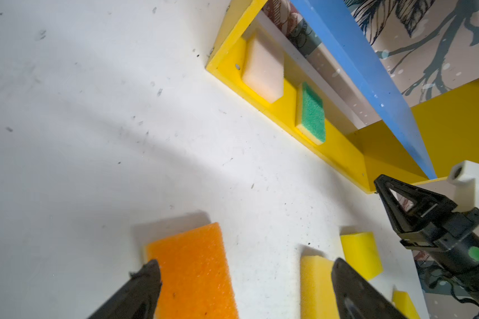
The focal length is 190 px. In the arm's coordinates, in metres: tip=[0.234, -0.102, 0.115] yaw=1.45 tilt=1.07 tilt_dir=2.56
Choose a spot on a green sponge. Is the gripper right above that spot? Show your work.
Green sponge: at (310, 113)
Going straight down, the gripper lands at: (173, 263)
Error right in the picture ≈ 0.229 m
Error up in the picture ≈ 0.242 m
Picture right, in the arm's axes = (cos(yaw), sin(yaw)) = (cos(1.45), sin(1.45)) = (0.121, 0.993)
Picture up, in the arm's axes = (-sin(yaw), cos(yaw)) = (-0.993, 0.121)
Move = error right · picture right + error up · picture up = 0.229 · (0.121, 0.993) + 0.242 · (-0.993, 0.121) = (-0.213, 0.257) m
Goal = tip + move = (0.234, -0.102) + (-0.213, 0.257) = (0.021, 0.155) m
Length of the move = √((-0.213)² + 0.257²) = 0.334 m
Lined up (within 0.02 m)? 0.334 ≥ 0.02, so no
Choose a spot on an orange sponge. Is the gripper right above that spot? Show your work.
Orange sponge: at (196, 301)
Going straight down, the gripper lands at: (173, 263)
Error right in the picture ≈ 0.026 m
Error up in the picture ≈ -0.029 m
Picture right, in the arm's axes = (cos(yaw), sin(yaw)) = (cos(1.45), sin(1.45)) = (0.121, 0.993)
Picture up, in the arm's axes = (-sin(yaw), cos(yaw)) = (-0.993, 0.121)
Move = error right · picture right + error up · picture up = 0.026 · (0.121, 0.993) + (-0.029) · (-0.993, 0.121) = (0.032, 0.022) m
Goal = tip + move = (0.234, -0.102) + (0.032, 0.022) = (0.266, -0.080) m
Length of the move = √(0.032² + 0.022²) = 0.039 m
Lined up (within 0.02 m)? 0.039 ≥ 0.02, so no
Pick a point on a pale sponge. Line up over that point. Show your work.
Pale sponge: at (262, 77)
Going straight down, the gripper lands at: (173, 263)
Error right in the picture ≈ 0.093 m
Error up in the picture ≈ 0.240 m
Picture right, in the arm's axes = (cos(yaw), sin(yaw)) = (cos(1.45), sin(1.45)) = (0.121, 0.993)
Picture up, in the arm's axes = (-sin(yaw), cos(yaw)) = (-0.993, 0.121)
Move = error right · picture right + error up · picture up = 0.093 · (0.121, 0.993) + 0.240 · (-0.993, 0.121) = (-0.227, 0.121) m
Goal = tip + move = (0.234, -0.102) + (-0.227, 0.121) = (0.007, 0.019) m
Length of the move = √((-0.227)² + 0.121²) = 0.257 m
Lined up before moving (within 0.02 m)? 0.257 ≥ 0.02, so no
